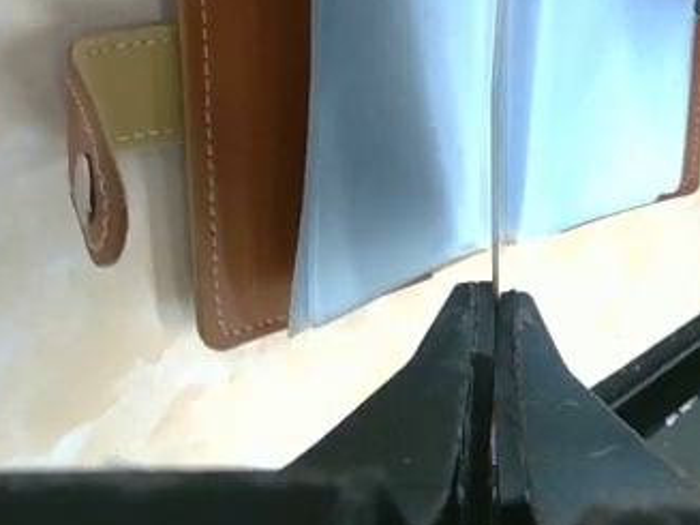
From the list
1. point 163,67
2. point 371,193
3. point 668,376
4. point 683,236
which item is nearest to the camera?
point 163,67

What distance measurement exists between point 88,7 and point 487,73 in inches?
3.20

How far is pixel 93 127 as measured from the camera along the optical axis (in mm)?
154

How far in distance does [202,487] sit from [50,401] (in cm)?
15.5

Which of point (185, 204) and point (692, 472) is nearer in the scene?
point (185, 204)

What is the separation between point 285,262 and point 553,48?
79mm

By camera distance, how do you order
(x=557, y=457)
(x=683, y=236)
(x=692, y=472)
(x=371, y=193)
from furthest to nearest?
(x=692, y=472)
(x=683, y=236)
(x=371, y=193)
(x=557, y=457)

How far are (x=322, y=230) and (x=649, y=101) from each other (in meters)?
0.11

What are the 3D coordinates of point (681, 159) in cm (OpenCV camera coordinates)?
(9.6, -3.0, 25.7)

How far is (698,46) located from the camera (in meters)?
0.24

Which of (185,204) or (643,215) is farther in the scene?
(643,215)

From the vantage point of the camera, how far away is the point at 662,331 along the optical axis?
295 mm

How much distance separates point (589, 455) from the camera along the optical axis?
80 mm

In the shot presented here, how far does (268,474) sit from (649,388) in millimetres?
295

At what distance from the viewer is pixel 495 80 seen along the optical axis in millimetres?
199

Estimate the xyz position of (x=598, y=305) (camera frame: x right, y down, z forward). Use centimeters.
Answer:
(7.4, 1.3, 27.0)

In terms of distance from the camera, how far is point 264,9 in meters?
0.16

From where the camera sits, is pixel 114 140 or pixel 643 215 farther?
pixel 643 215

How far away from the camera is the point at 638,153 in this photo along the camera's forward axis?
0.24 m

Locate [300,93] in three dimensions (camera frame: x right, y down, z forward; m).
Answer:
(-0.009, -0.031, 0.173)

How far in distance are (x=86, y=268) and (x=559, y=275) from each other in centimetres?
13.1

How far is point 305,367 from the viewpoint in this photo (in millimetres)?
214

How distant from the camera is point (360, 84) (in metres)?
0.17
